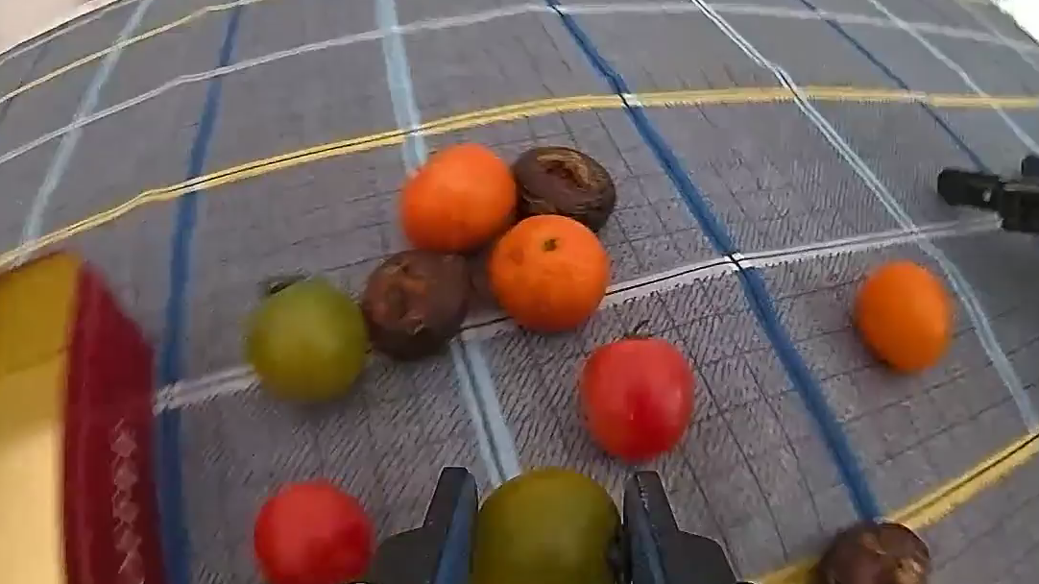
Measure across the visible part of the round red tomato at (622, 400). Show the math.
Real size: about 3.0 cm
Opposite edges: (581, 400), (692, 400)
Size in pixels = 692 - 581 = 111 px
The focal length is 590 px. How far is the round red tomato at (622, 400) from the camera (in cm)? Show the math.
Depth = focal length * real size / size in pixels = 590 * 3.0 / 111 = 15.9 cm
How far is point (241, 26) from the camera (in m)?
0.31
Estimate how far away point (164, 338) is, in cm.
18.0
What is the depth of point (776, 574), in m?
0.15
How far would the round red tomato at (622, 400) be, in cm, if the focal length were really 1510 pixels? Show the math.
Depth = focal length * real size / size in pixels = 1510 * 3.0 / 111 = 40.8 cm
